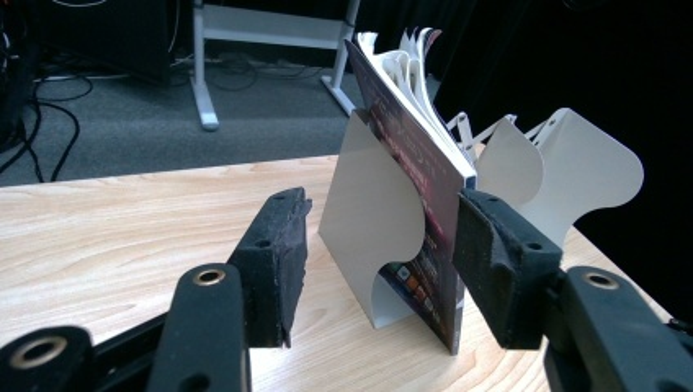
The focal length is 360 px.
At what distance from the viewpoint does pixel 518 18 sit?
49.60 inches

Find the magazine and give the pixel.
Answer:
(417,178)

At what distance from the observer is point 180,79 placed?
180.6 cm

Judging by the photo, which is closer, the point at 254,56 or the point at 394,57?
the point at 394,57

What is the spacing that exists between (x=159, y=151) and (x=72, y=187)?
110.1 centimetres

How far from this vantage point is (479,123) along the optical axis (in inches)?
59.58

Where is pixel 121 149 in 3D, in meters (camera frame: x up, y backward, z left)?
(0.180, -1.347, 0.860)

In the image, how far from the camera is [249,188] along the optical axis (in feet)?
1.506

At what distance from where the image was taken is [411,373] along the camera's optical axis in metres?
0.337

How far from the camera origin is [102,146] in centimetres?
133.0

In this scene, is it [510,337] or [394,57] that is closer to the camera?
[510,337]

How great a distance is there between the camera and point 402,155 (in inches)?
10.38

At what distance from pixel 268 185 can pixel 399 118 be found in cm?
28.2

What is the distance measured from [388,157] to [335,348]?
18.9 centimetres

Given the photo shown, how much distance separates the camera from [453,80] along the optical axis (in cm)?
158.8

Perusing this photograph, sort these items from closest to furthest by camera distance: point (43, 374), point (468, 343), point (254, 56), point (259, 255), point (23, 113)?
point (43, 374), point (259, 255), point (468, 343), point (23, 113), point (254, 56)

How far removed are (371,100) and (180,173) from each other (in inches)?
11.21

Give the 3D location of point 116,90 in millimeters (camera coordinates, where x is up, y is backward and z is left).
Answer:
(484, -1605, 1049)
